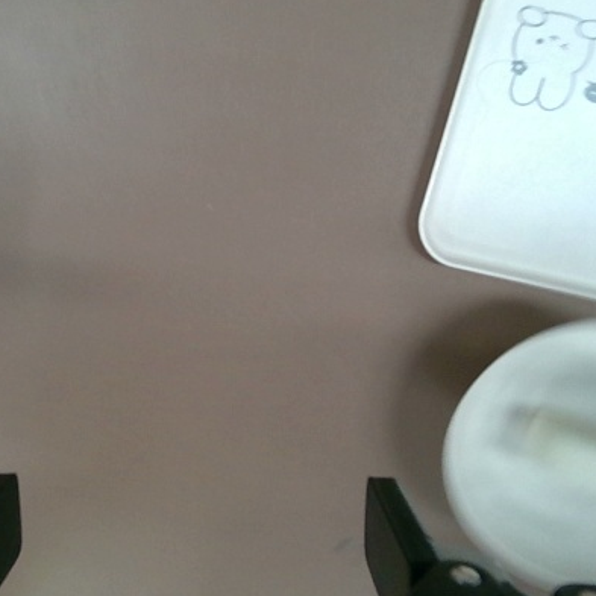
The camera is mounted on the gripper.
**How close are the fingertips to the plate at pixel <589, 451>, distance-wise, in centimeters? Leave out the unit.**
43.3

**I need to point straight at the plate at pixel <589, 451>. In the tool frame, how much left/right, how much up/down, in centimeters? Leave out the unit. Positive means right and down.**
30.0, 9.5

